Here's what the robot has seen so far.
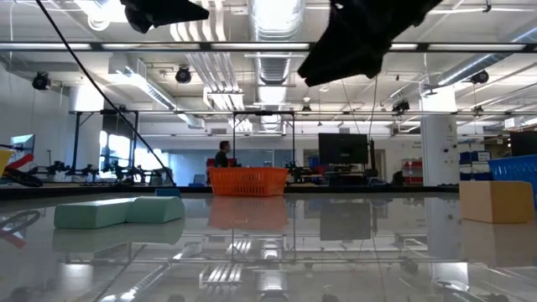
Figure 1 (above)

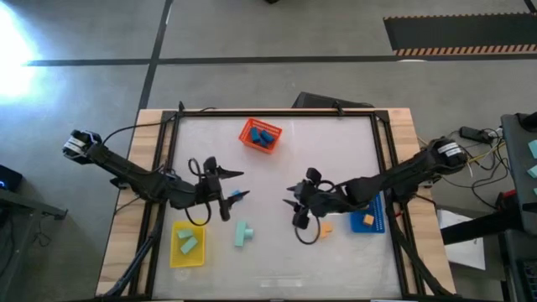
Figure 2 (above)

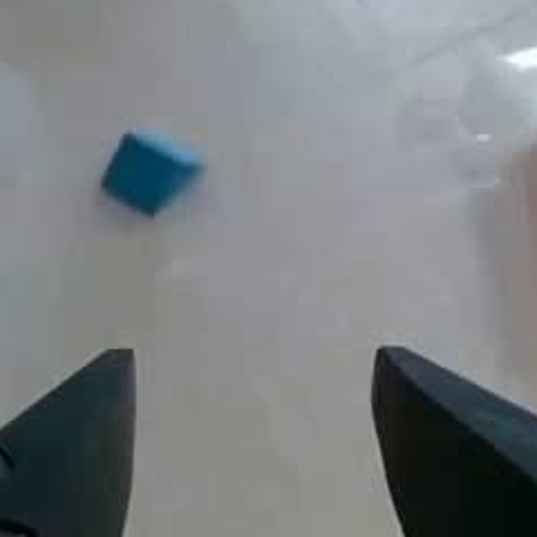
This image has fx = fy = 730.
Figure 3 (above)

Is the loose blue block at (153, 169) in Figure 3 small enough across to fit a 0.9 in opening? no
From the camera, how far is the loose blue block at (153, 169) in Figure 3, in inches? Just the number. 12.5
